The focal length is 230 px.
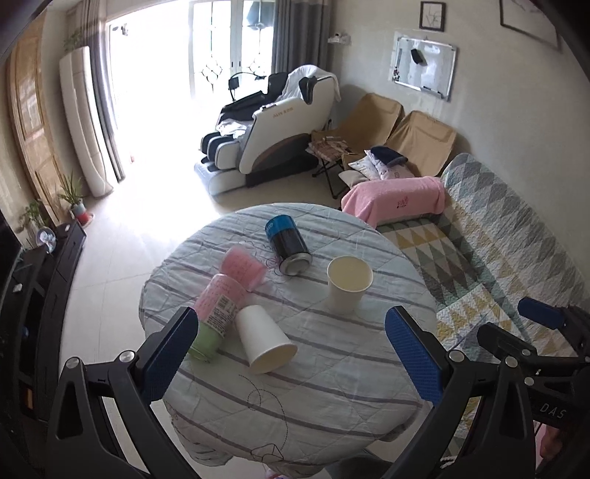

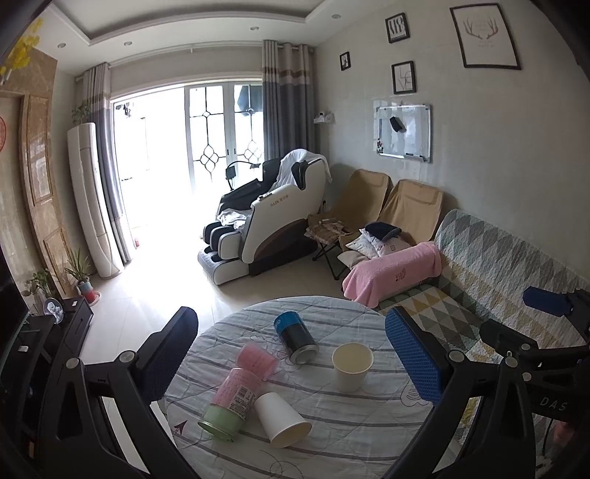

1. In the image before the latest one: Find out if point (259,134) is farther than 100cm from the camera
yep
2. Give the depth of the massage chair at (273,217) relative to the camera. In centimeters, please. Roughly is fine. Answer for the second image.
191cm
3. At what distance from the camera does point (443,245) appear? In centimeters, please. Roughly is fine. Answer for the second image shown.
115cm
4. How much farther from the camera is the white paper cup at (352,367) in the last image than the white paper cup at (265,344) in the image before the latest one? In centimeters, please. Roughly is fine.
6cm
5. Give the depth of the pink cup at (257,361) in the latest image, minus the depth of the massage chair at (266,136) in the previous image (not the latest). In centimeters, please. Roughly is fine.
-126cm
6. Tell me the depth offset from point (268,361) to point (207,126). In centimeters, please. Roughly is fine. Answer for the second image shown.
205cm
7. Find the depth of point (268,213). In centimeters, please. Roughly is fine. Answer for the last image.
185cm
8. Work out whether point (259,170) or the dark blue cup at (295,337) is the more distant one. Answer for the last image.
point (259,170)
